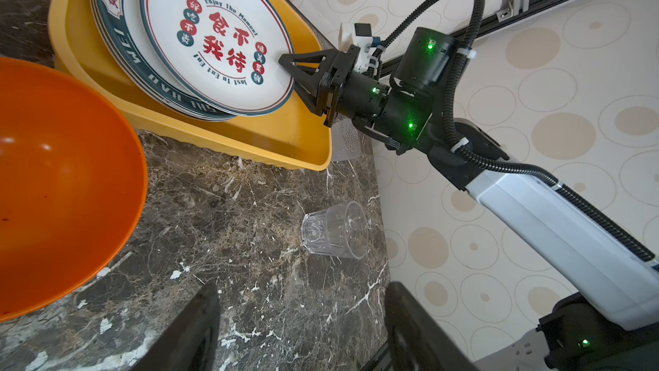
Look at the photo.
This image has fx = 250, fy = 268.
Would panning the wrist camera slightly left bring the orange bowl at (45, 164) nearer the image centre?
=> yes
Dragging the orange bowl at (45, 164) to the left in the image: toward the centre or away from the centre?
=> away from the centre
